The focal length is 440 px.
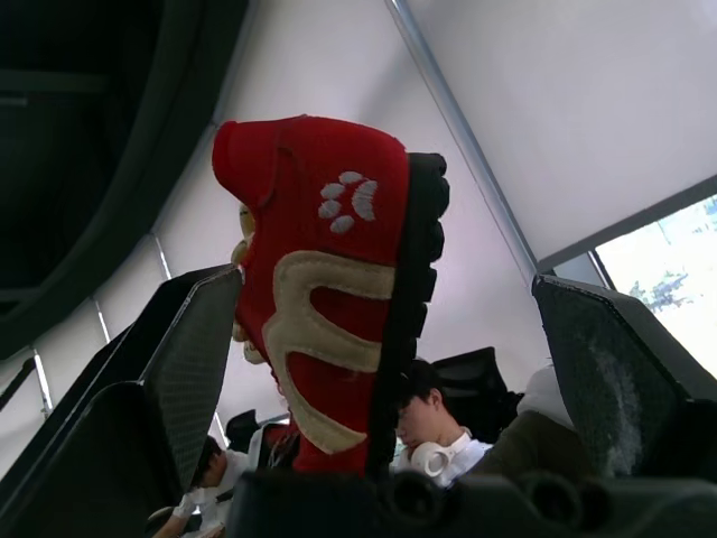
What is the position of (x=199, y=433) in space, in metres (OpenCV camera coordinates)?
(-0.029, 0.030, 0.078)

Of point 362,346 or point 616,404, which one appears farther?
point 362,346

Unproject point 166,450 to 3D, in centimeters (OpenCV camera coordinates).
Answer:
(-3.0, 2.8, 6.7)

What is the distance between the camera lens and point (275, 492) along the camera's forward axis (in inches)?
2.03

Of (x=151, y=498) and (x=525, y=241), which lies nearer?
(x=151, y=498)

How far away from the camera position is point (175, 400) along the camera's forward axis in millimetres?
69

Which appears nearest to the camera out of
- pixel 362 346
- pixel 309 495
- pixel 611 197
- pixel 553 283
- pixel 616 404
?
pixel 309 495

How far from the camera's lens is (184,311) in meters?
0.075

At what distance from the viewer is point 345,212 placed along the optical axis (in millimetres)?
127

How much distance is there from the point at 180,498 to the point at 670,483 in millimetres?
72

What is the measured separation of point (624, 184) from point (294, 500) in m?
1.003

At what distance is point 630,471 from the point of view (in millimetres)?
70

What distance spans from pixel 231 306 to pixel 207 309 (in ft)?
0.051

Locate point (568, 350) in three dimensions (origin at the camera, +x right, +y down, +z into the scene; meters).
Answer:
(0.043, 0.017, 0.090)

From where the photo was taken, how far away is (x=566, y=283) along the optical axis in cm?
9.7

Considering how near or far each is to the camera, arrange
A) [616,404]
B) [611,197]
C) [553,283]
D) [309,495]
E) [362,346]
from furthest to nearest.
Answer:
[611,197], [362,346], [553,283], [616,404], [309,495]

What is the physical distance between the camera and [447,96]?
1120 mm

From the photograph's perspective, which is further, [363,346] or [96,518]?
[363,346]

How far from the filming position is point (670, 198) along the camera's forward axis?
83.4 cm

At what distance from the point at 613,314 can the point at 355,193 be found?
0.074 meters

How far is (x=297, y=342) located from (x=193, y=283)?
57mm

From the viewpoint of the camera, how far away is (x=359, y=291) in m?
0.130
